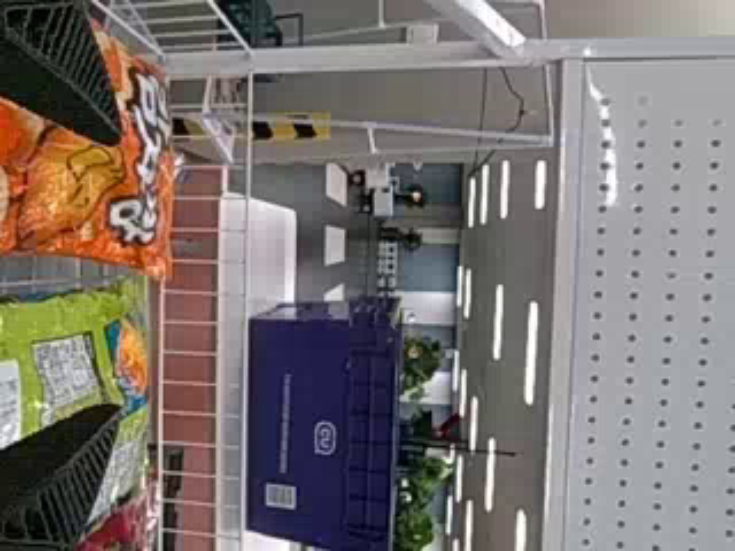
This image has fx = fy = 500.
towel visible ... No.
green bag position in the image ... (8, 354)
